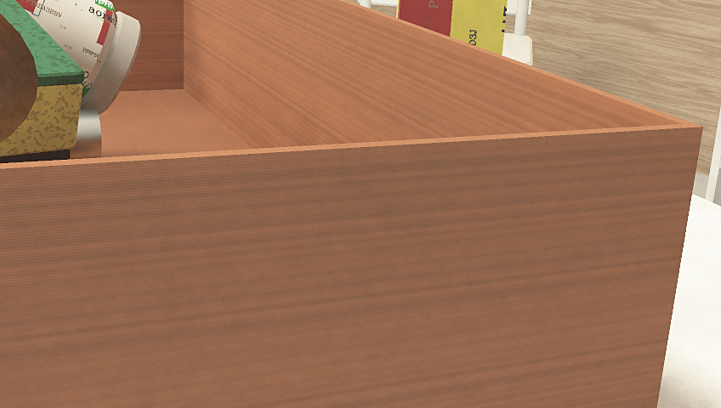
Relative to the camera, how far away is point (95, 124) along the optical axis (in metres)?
0.56

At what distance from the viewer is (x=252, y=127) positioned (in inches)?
26.68

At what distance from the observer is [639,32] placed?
10.463 feet

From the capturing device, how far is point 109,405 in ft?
0.81

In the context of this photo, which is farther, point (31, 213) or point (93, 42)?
point (93, 42)

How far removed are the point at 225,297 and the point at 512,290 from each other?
8.3 centimetres

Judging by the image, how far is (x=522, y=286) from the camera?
0.938ft

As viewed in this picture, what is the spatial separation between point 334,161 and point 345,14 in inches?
11.10

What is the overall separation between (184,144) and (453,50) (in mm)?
309

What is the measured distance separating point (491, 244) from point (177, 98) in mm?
573

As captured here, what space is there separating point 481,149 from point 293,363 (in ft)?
0.24

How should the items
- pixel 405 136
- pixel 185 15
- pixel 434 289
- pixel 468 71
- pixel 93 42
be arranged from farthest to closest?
1. pixel 185 15
2. pixel 93 42
3. pixel 405 136
4. pixel 468 71
5. pixel 434 289

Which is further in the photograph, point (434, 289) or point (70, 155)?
point (70, 155)

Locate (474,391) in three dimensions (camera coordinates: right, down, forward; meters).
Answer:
(0.032, 0.054, 0.291)

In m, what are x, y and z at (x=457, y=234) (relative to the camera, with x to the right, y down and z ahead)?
(0.026, 0.008, 0.272)

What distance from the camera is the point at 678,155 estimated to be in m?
0.29

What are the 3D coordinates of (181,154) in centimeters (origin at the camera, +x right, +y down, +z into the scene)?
(-4.2, -1.2, 23.7)

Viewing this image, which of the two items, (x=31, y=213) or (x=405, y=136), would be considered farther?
(x=405, y=136)

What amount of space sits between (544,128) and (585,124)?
0.96 inches

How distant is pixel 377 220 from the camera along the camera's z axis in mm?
261

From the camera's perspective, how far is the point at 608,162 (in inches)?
11.20

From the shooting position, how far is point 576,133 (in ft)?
0.91

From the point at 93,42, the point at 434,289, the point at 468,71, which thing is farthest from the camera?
the point at 93,42
